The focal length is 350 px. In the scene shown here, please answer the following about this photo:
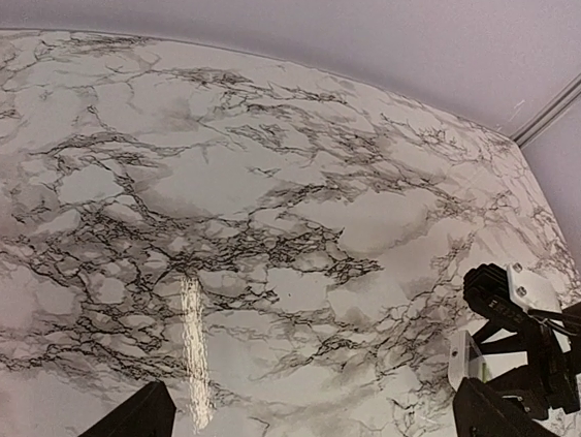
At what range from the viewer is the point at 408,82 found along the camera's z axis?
22.49 inches

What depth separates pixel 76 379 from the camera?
193mm

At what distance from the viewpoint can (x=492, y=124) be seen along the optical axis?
697 mm

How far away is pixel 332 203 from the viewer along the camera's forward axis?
36.7 cm

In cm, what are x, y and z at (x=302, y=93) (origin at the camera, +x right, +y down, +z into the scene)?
(1.6, -16.9, 45.1)

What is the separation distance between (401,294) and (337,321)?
3.35 inches

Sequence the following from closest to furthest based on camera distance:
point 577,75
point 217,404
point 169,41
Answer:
1. point 217,404
2. point 169,41
3. point 577,75

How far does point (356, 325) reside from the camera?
0.301 m

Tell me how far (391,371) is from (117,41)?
49.1cm

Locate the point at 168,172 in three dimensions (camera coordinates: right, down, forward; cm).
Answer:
(-11.3, -4.3, 30.8)

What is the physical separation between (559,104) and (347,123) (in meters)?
0.608

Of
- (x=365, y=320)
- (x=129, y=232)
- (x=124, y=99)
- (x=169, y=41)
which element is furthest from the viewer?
(x=169, y=41)

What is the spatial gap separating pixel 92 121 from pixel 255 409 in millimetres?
301

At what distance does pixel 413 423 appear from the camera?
0.268 m

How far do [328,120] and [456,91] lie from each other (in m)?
0.342

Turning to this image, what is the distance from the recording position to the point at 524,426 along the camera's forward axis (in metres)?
0.056

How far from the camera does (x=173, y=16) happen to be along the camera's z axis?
407mm

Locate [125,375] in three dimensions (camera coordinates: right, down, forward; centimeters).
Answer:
(-11.7, 10.9, 20.9)

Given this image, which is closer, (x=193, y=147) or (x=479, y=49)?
(x=193, y=147)

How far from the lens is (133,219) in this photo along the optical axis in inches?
10.71

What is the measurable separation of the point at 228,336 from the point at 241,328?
0.013 m

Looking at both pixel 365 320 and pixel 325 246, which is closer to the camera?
pixel 365 320

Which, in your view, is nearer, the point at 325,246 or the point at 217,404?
the point at 217,404
